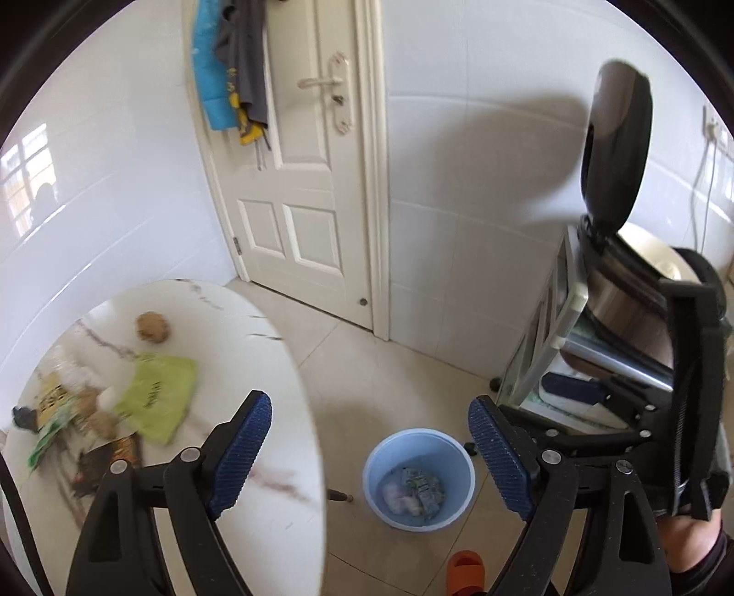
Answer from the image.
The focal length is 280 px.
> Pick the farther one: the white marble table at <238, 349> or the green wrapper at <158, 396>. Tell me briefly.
Probably the white marble table.
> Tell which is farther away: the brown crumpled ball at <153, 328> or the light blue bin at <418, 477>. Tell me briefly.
The light blue bin lies farther out.
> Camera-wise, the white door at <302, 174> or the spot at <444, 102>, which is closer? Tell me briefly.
the spot at <444, 102>
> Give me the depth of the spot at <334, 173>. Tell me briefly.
Around 0.787 meters.
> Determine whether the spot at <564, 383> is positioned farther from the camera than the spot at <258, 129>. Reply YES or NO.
NO
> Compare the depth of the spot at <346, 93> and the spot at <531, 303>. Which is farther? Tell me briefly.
The spot at <531, 303> is more distant.
